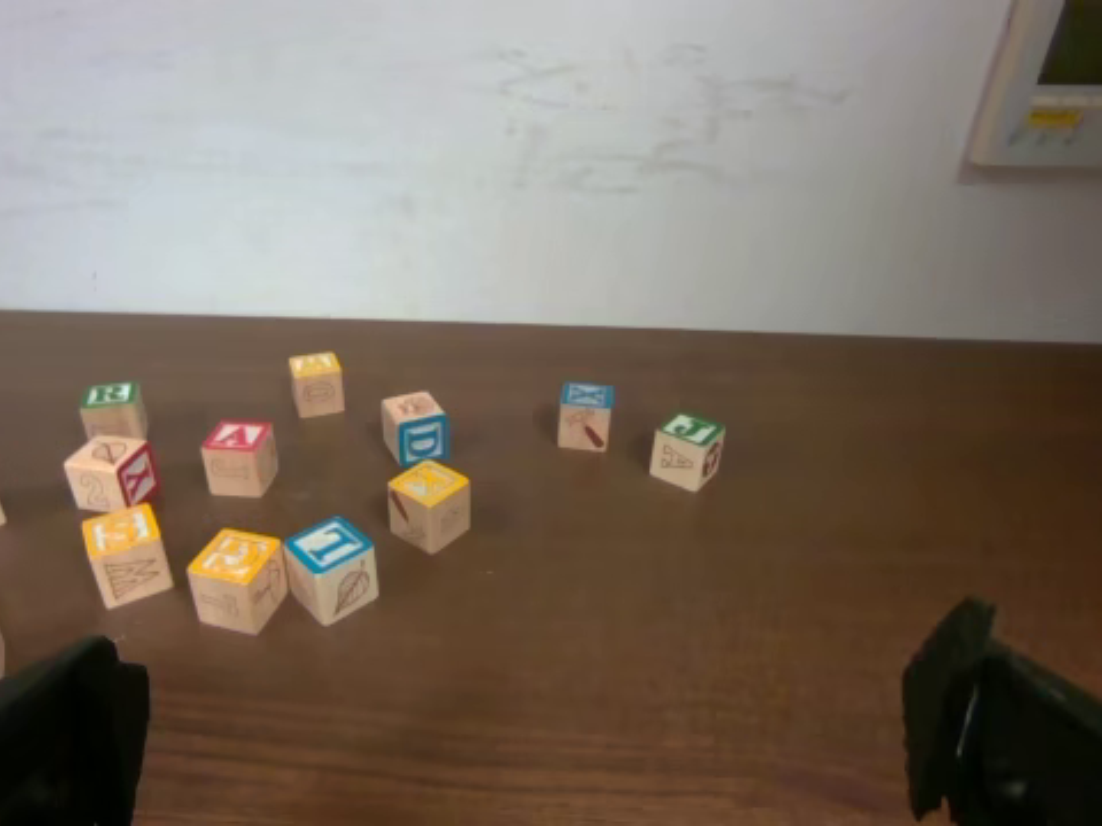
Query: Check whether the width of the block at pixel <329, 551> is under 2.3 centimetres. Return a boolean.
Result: False
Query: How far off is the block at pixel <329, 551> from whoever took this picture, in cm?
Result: 33.1 centimetres.
